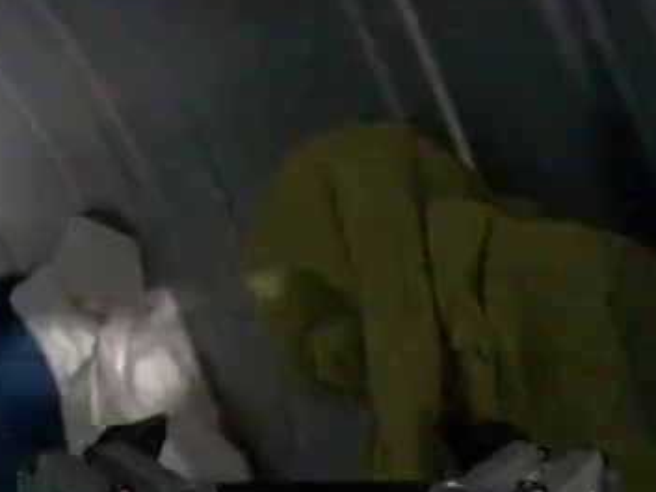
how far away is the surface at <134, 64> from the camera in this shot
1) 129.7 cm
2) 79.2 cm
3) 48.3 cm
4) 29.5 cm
4
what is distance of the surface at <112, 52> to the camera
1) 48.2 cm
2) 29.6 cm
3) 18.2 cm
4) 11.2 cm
2
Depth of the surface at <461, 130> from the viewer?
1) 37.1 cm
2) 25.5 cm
2
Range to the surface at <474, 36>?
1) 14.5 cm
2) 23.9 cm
2
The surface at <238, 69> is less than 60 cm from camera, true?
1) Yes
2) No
1
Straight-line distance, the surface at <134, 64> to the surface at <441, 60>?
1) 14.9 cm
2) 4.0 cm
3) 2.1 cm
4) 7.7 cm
1
